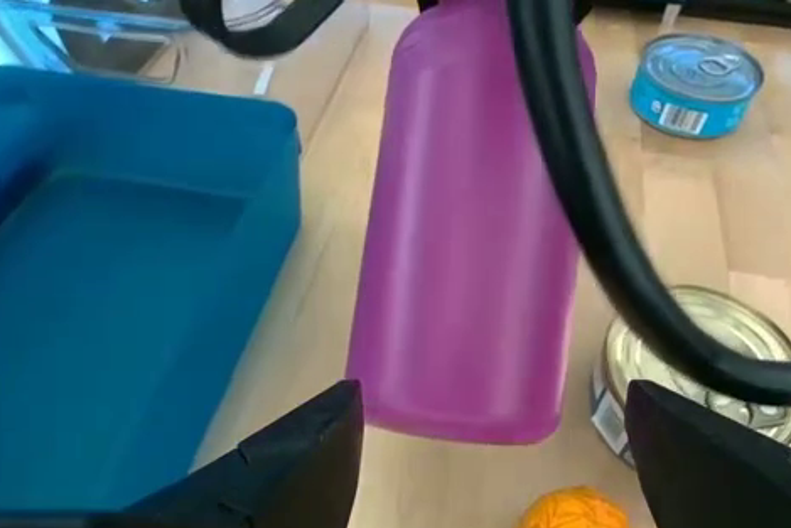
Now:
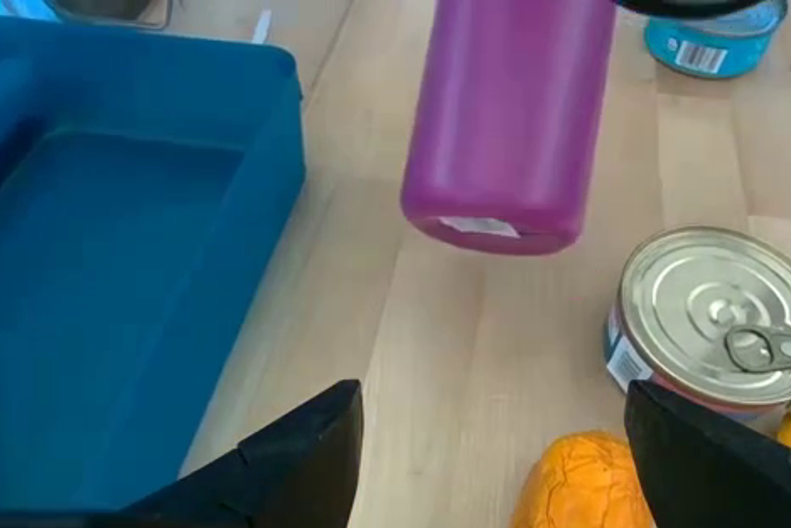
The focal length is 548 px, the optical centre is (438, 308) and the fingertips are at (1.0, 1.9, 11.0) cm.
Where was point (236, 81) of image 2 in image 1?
[239, 135]
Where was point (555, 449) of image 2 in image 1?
[540, 505]
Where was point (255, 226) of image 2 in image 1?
[253, 271]
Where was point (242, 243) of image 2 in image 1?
[240, 287]
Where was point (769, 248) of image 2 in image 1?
[749, 308]
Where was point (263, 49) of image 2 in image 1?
[267, 106]
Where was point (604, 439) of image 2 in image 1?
[589, 496]
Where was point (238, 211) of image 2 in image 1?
[238, 258]
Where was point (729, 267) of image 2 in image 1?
[710, 325]
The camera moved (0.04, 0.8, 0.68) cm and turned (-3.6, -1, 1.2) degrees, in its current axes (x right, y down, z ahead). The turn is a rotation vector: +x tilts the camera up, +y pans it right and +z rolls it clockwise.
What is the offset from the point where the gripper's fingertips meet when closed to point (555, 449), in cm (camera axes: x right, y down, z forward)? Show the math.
Match in image 1: (540, 505)
Lens distortion: small
Without the rotation = (540, 505) rotated by (3.6, 1, -1.2) degrees = (551, 465)
Disparity in y = 465 − 449 = 16 px
Pixels from centre = 465 − 308 = 157 px
Depth = (focal length × move down − pixels from centre × move ahead) ÷ disparity = (548 × 0.8 − 157 × 0.68) ÷ 16 = (438.4 − 106.76) ÷ 16 = 331.64 ÷ 16 = 20.7 cm
Right of the camera = (x − centre x) × depth ÷ focal length = (555 − 438) × 20.7 ÷ 548 = 4.4 cm
Down from the camera = (y − centre y) × depth ÷ focal length = (449 − 308) × 20.7 ÷ 548 = 5.3 cm
Offset = (right, down, depth) − fingertips = (4.4, 5.3, 20.7) − (1.0, 1.9, 11.0) = (3.4, 3.4, 9.7) cm
If I closed now, would that point be between the fingertips? no
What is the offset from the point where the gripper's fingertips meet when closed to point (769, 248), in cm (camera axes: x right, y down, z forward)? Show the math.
Match in image 1: (749, 308)
Lens distortion: small
Without the rotation = (749, 308) rotated by (3.6, 1, -1.2) degrees = (762, 267)
Disparity in y = 267 − 248 = 19 px
Pixels from centre = 267 − 308 = -41 px
Depth = (focal length × move down − pixels from centre × move ahead) ÷ disparity = (548 × 0.8 − (-41) × 0.68) ÷ 19 = (438.4 − (-27.88)) ÷ 19 = 466.28 ÷ 19 = 24.5 cm
Right of the camera ≈ 15.0 cm
Down from the camera ≈ -2.7 cm
Offset = (right, down, depth) − fingertips = (15.0, -2.7, 24.5) − (1.0, 1.9, 11.0) = (14.0, -4.6, 13.5) cm
If I closed now, would that point be between the fingertips? no
